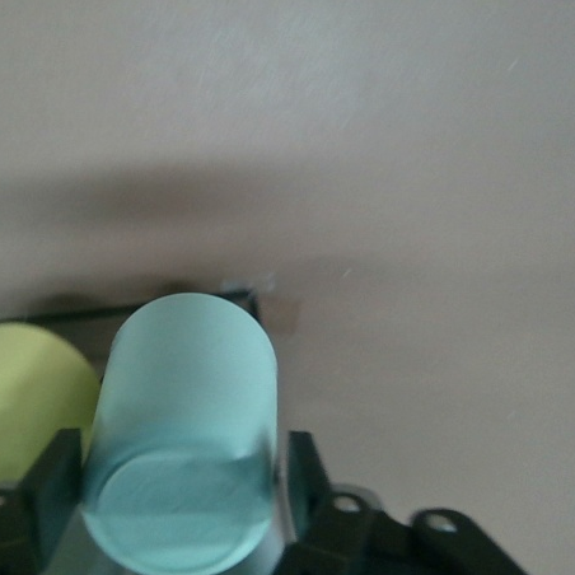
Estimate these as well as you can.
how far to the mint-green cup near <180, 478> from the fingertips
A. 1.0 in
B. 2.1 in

A.

